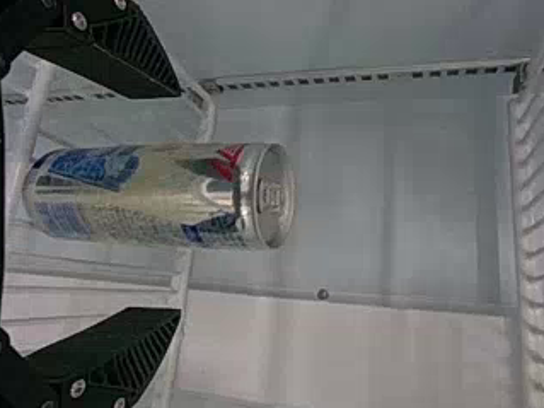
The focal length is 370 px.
What is the maximum extent of the silver can in centimetres?

14.1

the silver can, width
In centimetres, please.

4.8

Compute the depth of the silver can in camera coordinates. In centimetres, please.

16.9

